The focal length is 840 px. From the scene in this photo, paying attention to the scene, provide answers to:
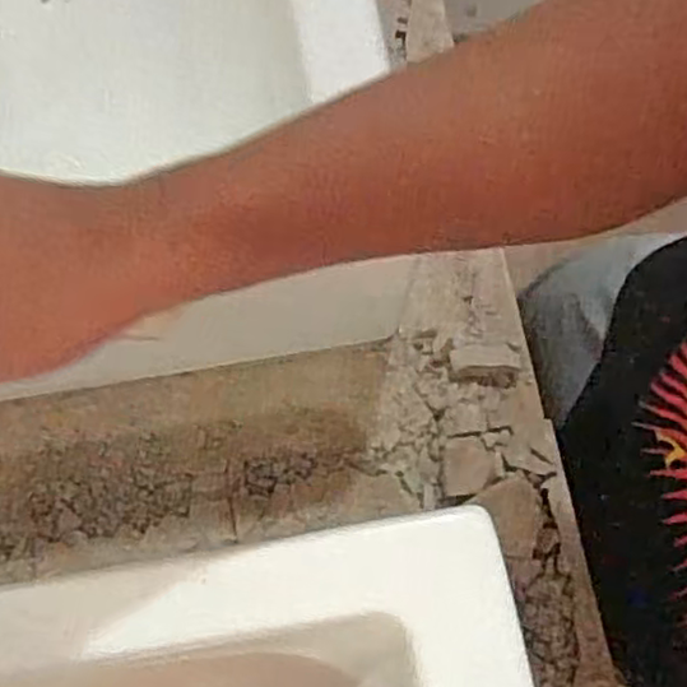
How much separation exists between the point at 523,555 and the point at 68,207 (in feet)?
1.133

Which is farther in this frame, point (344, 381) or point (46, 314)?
point (344, 381)

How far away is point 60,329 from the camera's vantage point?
0.230 metres

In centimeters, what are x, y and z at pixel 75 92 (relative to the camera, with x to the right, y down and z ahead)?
(-16.4, -15.2, 52.1)

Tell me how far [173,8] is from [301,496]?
310 mm

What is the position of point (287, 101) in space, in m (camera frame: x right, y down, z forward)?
(-0.030, -0.127, 0.454)

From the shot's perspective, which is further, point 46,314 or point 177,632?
point 177,632

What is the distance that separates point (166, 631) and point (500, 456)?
255 mm

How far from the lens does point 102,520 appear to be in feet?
1.613

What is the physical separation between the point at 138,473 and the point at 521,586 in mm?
236

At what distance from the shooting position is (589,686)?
1.524 ft

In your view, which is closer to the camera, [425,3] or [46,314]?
[46,314]

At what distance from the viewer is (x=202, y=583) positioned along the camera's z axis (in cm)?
32.9

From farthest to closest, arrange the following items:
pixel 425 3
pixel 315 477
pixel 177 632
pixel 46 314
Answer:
pixel 425 3
pixel 315 477
pixel 177 632
pixel 46 314

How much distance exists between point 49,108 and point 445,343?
11.14 inches

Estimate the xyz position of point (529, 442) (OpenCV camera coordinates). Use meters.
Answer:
(0.113, 0.062, 0.514)

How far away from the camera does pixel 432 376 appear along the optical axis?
52.4cm

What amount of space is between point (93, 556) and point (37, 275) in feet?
0.992

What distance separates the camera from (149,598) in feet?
1.066

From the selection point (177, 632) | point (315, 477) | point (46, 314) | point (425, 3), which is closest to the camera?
point (46, 314)

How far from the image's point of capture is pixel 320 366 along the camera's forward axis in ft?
1.718

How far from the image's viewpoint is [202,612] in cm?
32.5

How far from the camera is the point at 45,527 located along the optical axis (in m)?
0.492
